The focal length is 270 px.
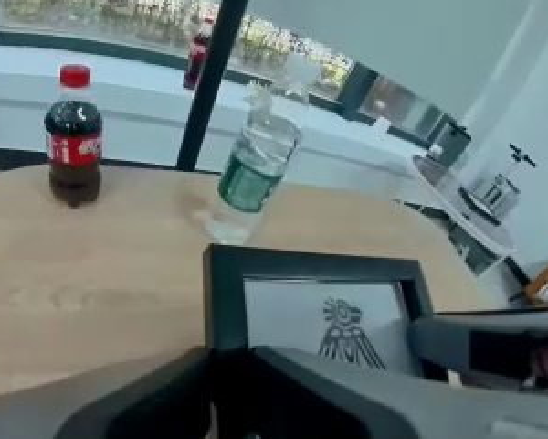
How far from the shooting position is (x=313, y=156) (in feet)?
3.88

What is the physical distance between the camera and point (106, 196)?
299mm

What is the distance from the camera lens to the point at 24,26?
63.5 centimetres

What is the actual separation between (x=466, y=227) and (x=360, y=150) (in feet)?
1.85

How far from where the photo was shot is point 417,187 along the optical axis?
164.1 cm

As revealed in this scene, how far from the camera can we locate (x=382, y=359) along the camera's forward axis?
15.3 centimetres

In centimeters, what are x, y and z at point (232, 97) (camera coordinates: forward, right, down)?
(96.0, -14.3, -45.5)

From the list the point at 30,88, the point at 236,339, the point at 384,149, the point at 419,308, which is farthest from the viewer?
the point at 384,149

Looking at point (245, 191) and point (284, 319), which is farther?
point (245, 191)

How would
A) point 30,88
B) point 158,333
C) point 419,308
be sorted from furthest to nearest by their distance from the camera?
1. point 30,88
2. point 158,333
3. point 419,308

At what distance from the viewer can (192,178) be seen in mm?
400

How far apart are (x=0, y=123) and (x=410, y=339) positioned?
1122 millimetres

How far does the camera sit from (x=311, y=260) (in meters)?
0.15

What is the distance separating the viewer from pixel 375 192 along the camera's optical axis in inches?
60.62

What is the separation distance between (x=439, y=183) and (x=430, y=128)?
1.04m

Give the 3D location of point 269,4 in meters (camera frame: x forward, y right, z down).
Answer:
(0.833, 0.012, -0.765)

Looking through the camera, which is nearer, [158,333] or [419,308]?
[419,308]

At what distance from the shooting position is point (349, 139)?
1178 millimetres

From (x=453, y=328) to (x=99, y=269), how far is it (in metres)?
0.29

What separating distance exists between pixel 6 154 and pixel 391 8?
5.335 ft

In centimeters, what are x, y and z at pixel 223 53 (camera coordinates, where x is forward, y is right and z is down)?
(47.8, -8.9, -32.4)

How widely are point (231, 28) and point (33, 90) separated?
650mm

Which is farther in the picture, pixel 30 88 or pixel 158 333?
pixel 30 88
